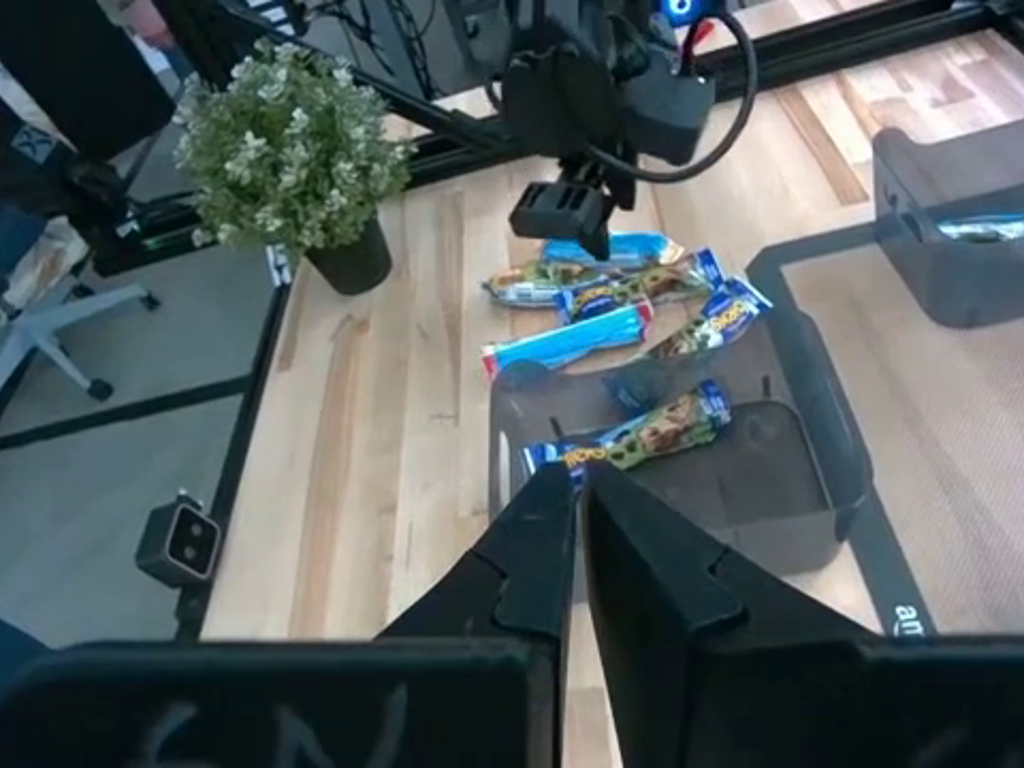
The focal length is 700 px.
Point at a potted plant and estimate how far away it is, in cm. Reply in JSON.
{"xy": [293, 161], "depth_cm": 52.0}
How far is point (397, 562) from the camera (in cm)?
46.8
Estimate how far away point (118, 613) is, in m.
1.54
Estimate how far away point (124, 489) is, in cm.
179.2
